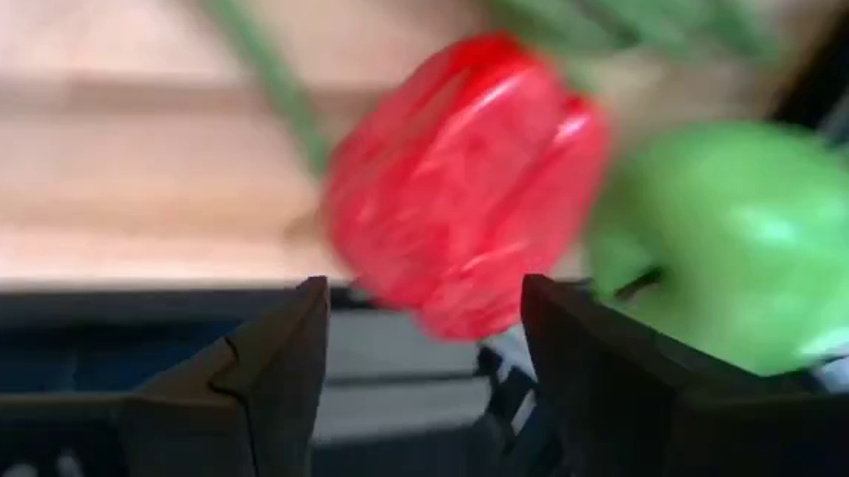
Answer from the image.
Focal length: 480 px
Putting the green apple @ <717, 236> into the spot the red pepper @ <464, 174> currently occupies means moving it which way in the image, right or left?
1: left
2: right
1
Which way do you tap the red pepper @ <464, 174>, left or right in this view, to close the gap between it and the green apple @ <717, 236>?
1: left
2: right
2
